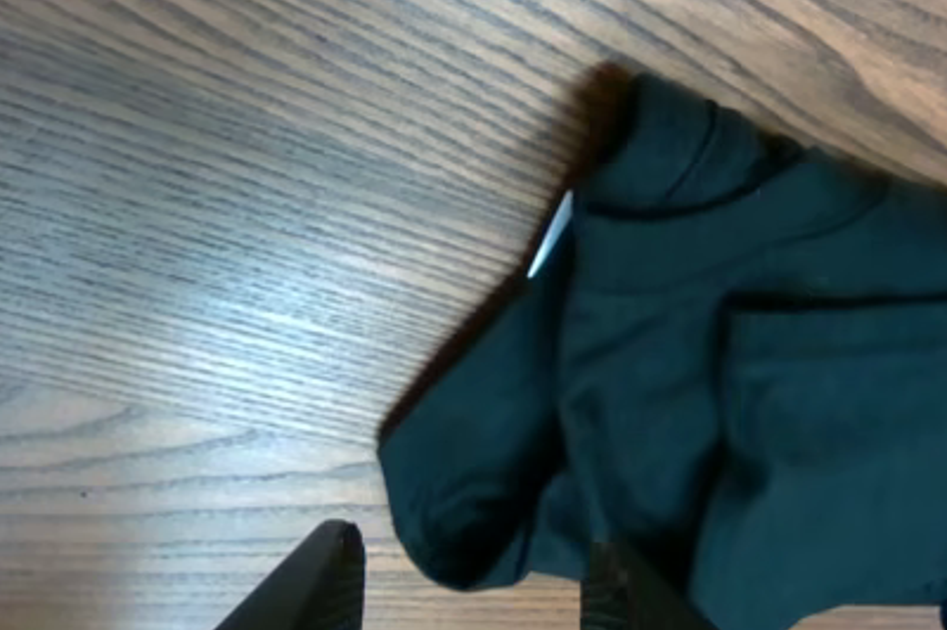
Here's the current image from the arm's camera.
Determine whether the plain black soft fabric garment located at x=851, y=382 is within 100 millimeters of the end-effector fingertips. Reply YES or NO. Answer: NO
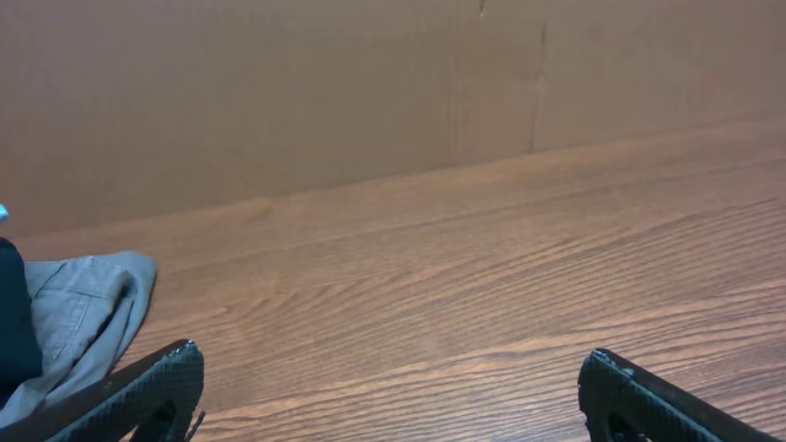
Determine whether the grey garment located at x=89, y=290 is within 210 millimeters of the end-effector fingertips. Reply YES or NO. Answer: NO
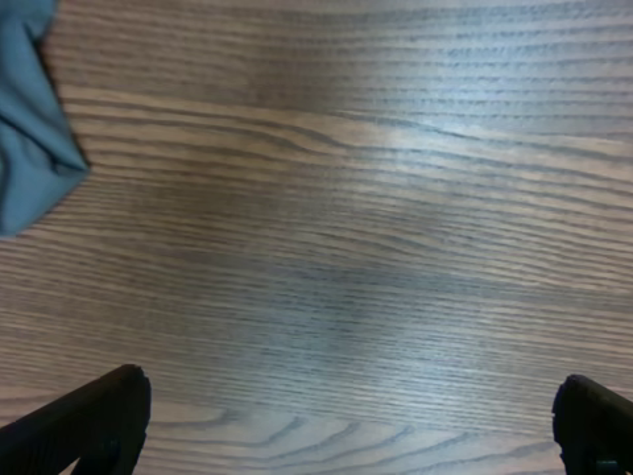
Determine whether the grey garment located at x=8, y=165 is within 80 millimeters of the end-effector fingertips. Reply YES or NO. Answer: NO
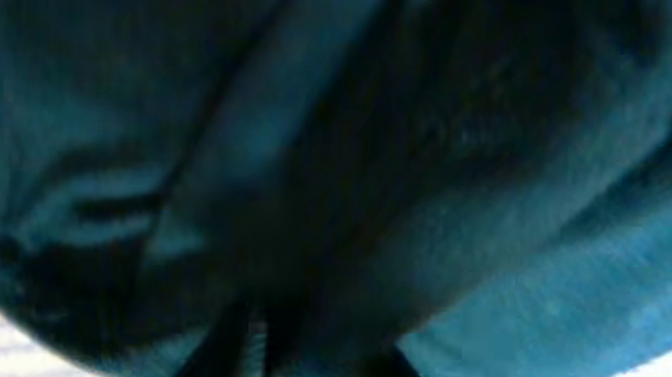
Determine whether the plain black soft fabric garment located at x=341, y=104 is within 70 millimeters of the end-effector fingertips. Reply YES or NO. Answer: YES
